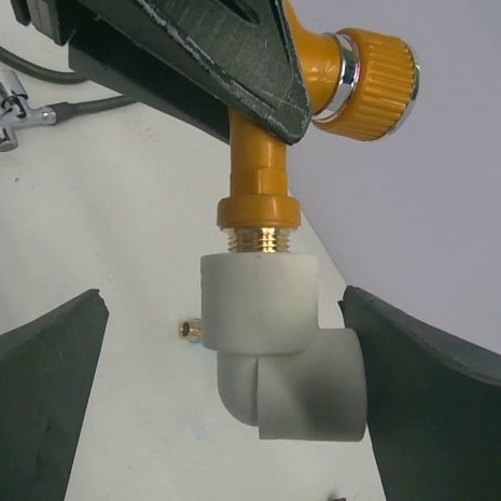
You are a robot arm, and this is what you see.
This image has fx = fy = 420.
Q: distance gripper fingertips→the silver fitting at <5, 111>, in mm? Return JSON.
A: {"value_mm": 392}
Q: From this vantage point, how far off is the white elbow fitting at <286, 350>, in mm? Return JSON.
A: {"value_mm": 114}
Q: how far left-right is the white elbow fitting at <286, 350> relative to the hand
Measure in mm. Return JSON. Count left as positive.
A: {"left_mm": -17}
